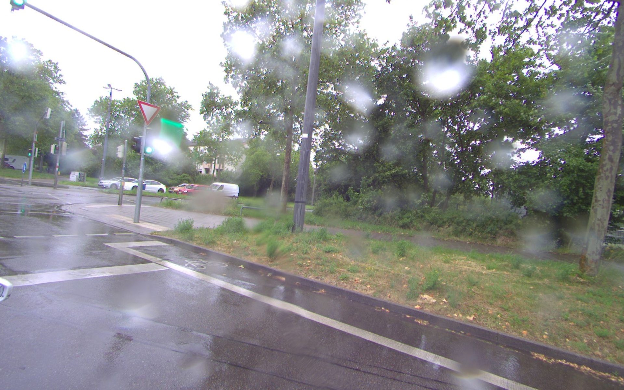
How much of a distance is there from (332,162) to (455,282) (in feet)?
99.7

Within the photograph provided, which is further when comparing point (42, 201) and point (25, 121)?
point (25, 121)

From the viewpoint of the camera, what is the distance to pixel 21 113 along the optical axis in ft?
127

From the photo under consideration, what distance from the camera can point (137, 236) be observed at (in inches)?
346

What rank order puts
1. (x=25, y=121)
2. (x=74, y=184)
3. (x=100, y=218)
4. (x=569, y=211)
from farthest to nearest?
1. (x=25, y=121)
2. (x=74, y=184)
3. (x=569, y=211)
4. (x=100, y=218)

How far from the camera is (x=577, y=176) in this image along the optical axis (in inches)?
474

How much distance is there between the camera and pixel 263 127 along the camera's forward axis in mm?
19624

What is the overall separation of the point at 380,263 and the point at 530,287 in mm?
2838

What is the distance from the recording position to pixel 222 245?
808 cm

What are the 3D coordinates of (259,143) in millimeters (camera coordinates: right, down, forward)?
(-11404, -12312, 68376)

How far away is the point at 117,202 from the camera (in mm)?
17962

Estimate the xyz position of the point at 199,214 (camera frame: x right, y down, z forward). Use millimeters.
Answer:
(-5704, 493, 16012)

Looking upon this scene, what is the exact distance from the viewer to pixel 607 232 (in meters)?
6.38

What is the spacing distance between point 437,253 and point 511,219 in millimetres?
6785

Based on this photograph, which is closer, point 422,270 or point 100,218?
point 422,270

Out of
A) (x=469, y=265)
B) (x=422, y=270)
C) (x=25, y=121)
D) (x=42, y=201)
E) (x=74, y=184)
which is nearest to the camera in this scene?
(x=422, y=270)

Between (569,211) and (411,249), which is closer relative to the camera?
(411,249)

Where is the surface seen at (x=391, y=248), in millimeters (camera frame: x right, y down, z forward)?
(2116, 1161, 8725)

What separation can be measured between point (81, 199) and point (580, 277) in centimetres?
2082

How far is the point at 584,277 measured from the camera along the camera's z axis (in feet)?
21.3

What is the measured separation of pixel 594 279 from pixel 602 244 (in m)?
0.70

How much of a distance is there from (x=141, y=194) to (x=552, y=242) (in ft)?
89.7

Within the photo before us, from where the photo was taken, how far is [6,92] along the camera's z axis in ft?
131
